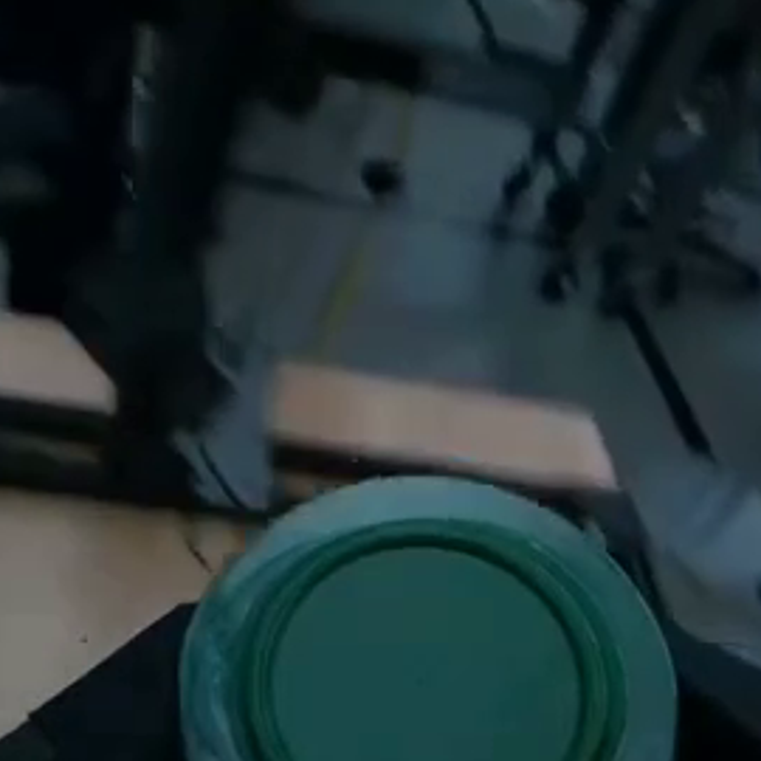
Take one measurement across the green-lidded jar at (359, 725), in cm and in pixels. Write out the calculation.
True size: about 4.1 cm
Endpoints: (184, 725), (675, 725)
Apparent size = 675 - 184 = 491 px
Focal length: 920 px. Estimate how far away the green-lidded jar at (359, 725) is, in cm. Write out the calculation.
Depth = focal length * true size / apparent size = 920 * 4.1 / 491 = 7.7 cm
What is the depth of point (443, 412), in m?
0.775
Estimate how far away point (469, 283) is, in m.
2.540
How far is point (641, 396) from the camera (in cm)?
234.1
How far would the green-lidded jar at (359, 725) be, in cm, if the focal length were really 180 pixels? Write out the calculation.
Depth = focal length * true size / apparent size = 180 * 4.1 / 491 = 1.5 cm
